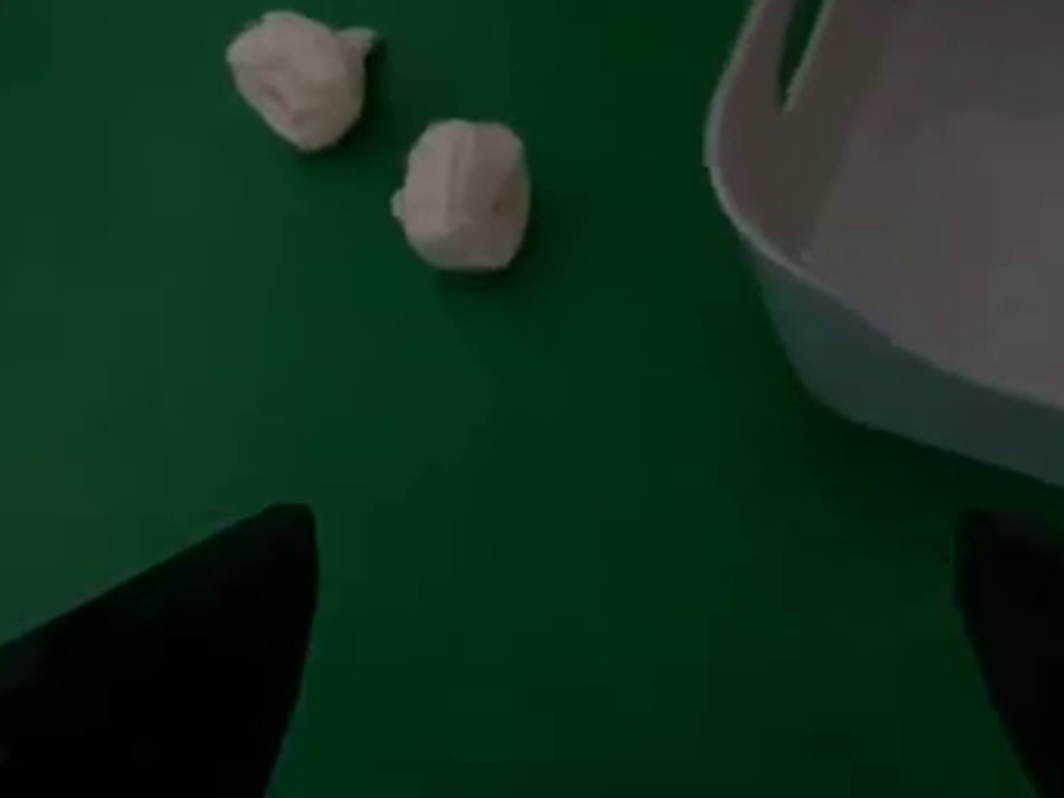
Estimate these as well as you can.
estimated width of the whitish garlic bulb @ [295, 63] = 3.5 centimeters
